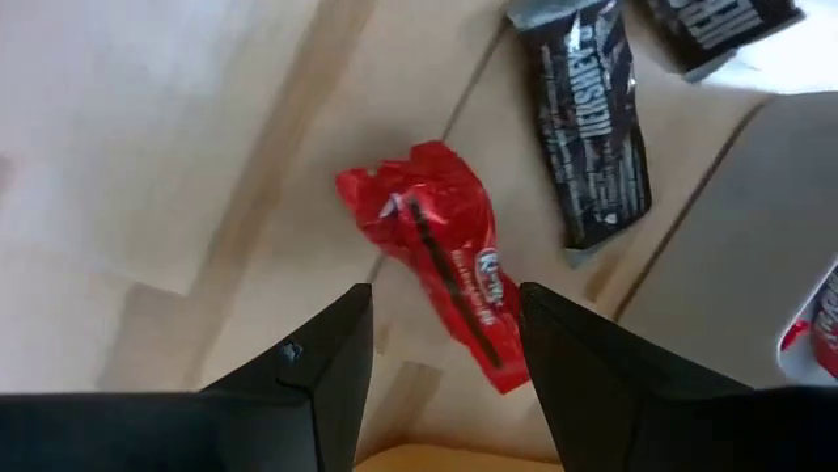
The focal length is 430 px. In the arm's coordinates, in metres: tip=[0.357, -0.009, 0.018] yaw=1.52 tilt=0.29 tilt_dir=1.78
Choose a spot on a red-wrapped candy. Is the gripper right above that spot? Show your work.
Red-wrapped candy: pixel (439, 256)
Going straight down, the gripper lands at: (452, 299)
Error right in the image ≈ -0.004 m
Error up in the image ≈ 0.012 m
Image right, in the arm's axes = (cos(yaw), sin(yaw)) = (cos(1.52), sin(1.52)) = (0.051, 0.999)
Image up, in the arm's axes = (-sin(yaw), cos(yaw)) = (-0.999, 0.051)
Move = error right × image right + error up × image up = -0.004 × (0.051, 0.999) + 0.012 × (-0.999, 0.051) = (-0.012, -0.003) m
Target = tip + move = (0.357, -0.009) + (-0.012, -0.003) = (0.345, -0.012) m
Distance to move = √((-0.012)² + (-0.003)²) = 0.012 m
Lined up (within 0.02 m)? 0.012 < 0.02, so yes
